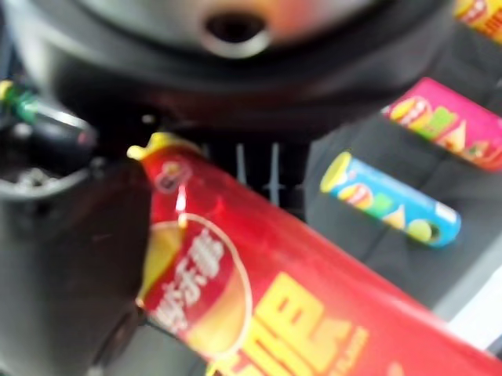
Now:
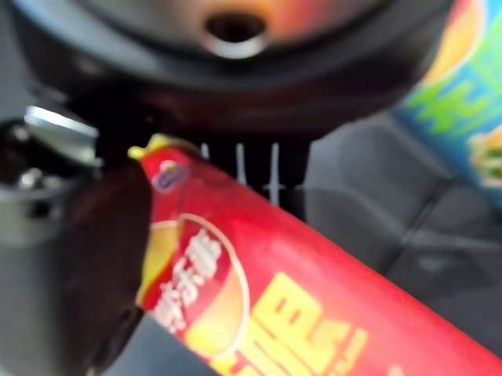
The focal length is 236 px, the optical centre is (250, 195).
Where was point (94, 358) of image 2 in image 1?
on the gripper
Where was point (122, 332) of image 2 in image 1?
on the gripper
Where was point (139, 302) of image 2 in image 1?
on the gripper
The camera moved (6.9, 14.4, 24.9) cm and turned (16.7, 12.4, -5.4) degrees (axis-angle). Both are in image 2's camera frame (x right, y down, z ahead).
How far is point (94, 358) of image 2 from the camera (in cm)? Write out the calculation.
In image 1: it moves with the camera, so can't triangulate
Estimated depth: about 7.3 cm
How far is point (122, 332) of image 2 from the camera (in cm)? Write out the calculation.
In image 1: it moves with the camera, so can't triangulate
Estimated depth: about 8.4 cm
